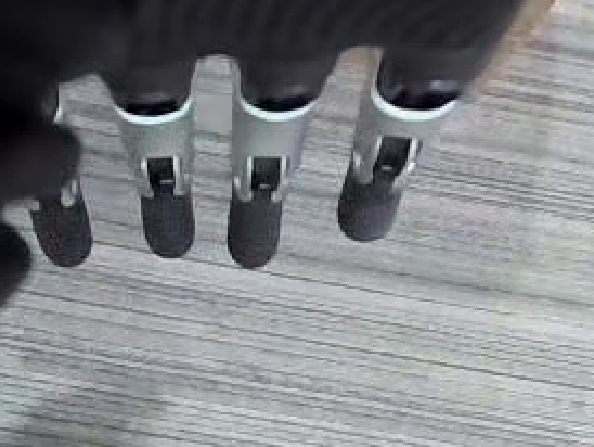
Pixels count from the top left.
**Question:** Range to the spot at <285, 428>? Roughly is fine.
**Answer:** roughly 57 cm

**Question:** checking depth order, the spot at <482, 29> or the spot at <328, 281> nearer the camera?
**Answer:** the spot at <482, 29>

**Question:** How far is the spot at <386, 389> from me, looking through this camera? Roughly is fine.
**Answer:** roughly 60 cm

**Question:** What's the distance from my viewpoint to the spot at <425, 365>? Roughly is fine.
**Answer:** roughly 62 cm

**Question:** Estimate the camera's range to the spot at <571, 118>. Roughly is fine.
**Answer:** roughly 73 cm

